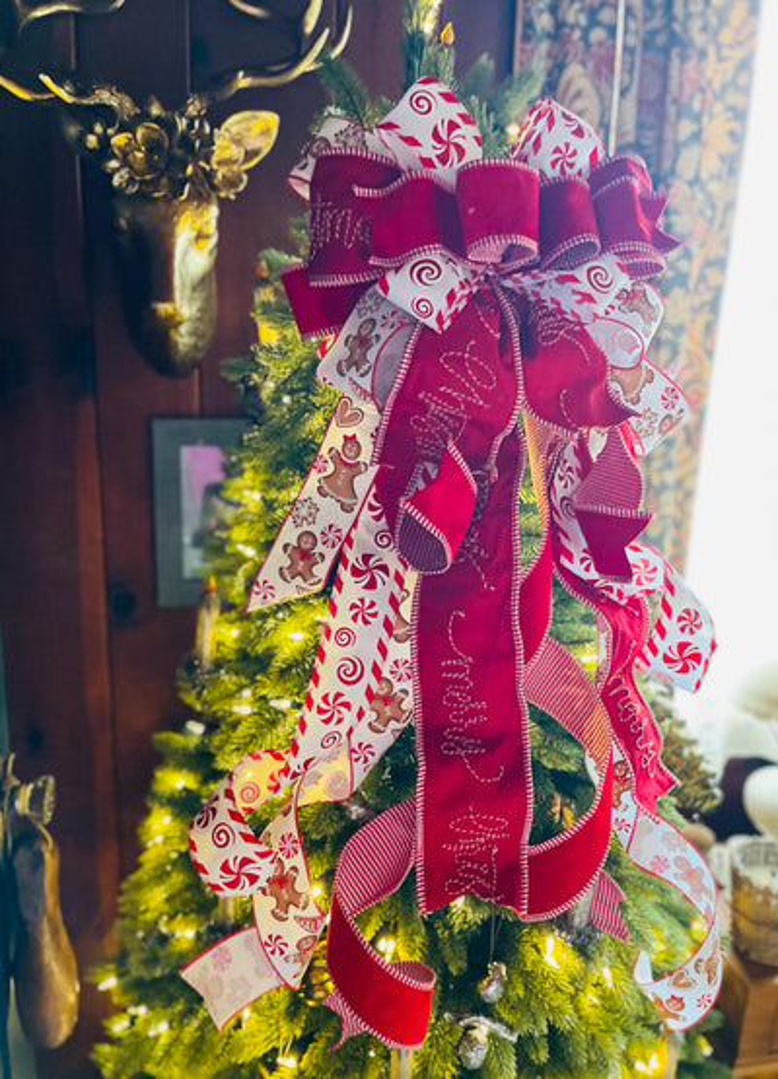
Question: How far is the photo in frame from me, looking through this camera?
Answer: 1.604 metres.

Question: Pick the nearer of the red ribbon tail at [353, 953] and the surface at [222, 43].
Answer: The red ribbon tail at [353, 953].

Question: Which of the surface at [761, 615] and the surface at [479, 751] is the camera farther from?
Answer: The surface at [761, 615].

Question: The surface at [423, 525] is how far from the camera?
Answer: 0.723 metres.

Question: Next, the distance between the photo in frame at [187, 500] and the red ribbon tail at [353, 953].
Answer: 0.920 metres.

Question: how far the surface at [222, 43] from the surface at [761, 615]
Answer: 1.251 metres.

